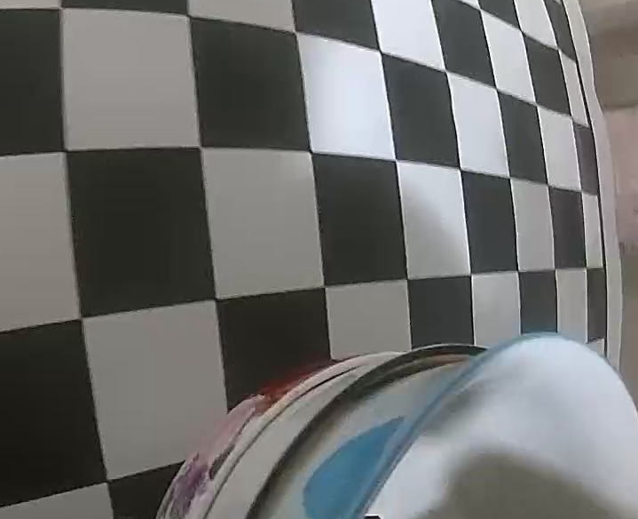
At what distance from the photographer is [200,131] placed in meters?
0.169

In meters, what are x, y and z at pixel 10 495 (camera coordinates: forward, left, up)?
(0.124, 0.086, -0.063)

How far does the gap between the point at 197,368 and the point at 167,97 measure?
0.086 meters

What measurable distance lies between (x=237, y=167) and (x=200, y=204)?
0.73 inches

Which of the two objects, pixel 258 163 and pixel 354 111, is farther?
pixel 354 111

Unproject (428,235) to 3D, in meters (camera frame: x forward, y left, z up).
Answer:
(0.231, -0.047, 0.011)

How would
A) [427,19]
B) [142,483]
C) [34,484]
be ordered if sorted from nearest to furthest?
[34,484]
[142,483]
[427,19]

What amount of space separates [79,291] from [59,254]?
1.2cm

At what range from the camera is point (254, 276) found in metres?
0.177

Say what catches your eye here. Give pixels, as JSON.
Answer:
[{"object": "blue-rimmed inner bowl", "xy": [509, 494]}, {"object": "flowered outer bowl", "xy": [206, 494]}]

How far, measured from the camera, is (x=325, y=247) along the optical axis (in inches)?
7.73

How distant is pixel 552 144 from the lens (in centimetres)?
30.7

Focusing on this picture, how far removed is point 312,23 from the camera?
0.199 metres

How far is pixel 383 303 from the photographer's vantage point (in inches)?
8.39

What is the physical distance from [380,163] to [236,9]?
0.266 feet

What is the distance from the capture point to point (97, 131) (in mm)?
148

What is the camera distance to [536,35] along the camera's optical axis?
0.309 metres

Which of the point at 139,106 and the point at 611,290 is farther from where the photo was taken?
the point at 611,290
